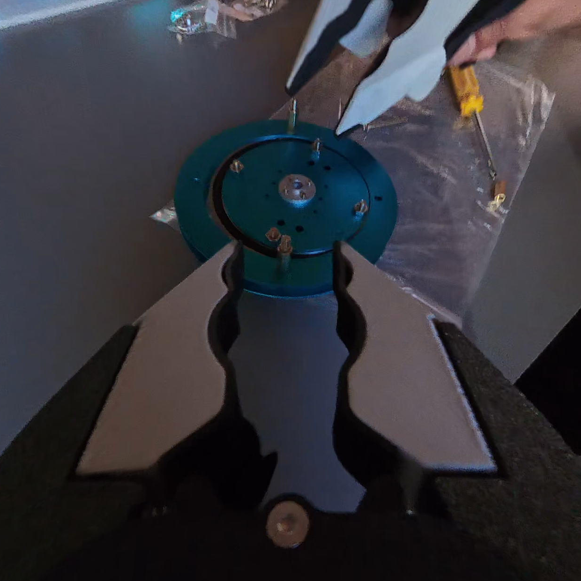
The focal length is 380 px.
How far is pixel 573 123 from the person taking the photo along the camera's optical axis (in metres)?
0.302

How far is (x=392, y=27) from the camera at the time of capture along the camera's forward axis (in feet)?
0.753

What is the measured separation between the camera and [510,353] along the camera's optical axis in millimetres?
196

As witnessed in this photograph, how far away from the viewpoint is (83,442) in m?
0.067

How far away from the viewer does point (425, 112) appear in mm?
291

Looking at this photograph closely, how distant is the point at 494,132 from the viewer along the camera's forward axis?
28.8cm

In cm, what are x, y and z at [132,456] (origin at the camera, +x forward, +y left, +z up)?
(6.5, 2.7, -2.8)

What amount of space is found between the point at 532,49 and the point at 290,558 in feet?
1.547

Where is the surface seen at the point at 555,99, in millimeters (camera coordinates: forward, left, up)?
(318, -229, 165)

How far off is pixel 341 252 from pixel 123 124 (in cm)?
21.2

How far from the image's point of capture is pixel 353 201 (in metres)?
0.201

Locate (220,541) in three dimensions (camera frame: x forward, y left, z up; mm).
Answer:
(51, 9, -33)

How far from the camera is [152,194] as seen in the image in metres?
0.229

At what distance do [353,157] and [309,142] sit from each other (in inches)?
1.09

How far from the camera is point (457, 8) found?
0.174m

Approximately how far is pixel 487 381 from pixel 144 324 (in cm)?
7.9
